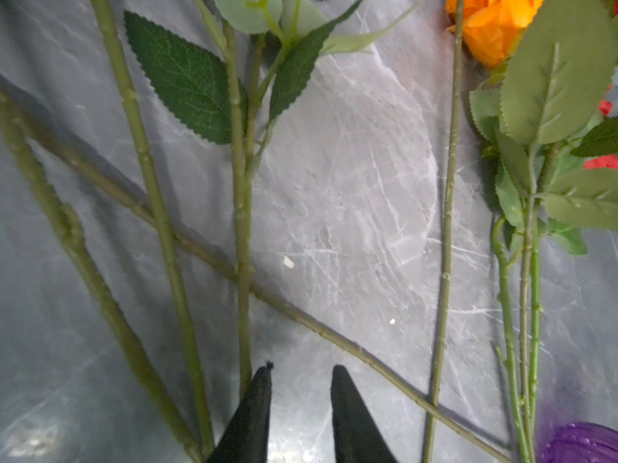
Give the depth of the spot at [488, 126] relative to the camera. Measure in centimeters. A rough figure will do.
about 18 centimeters
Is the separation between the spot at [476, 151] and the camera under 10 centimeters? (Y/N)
N
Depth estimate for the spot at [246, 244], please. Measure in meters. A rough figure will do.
about 0.11 meters
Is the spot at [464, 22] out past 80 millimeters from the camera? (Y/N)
Y
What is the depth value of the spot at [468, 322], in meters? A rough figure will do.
about 0.17 meters
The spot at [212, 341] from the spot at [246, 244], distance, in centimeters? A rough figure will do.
about 4 centimeters
